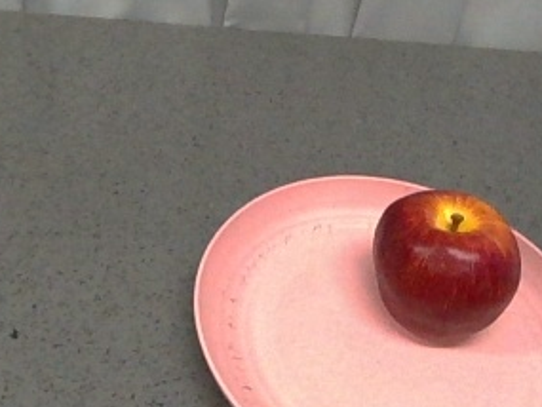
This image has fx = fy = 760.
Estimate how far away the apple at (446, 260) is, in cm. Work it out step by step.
Actual size ≈ 8.4 cm
Endpoints: (446, 191), (446, 343)
Size in the image = 343 - 191 = 152 px
Distance from the camera = focal length × actual size / size in the image = 760 × 8.4 / 152 = 42.0 cm
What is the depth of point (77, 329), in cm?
43.1
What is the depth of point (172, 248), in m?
0.492
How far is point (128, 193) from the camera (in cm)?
53.5
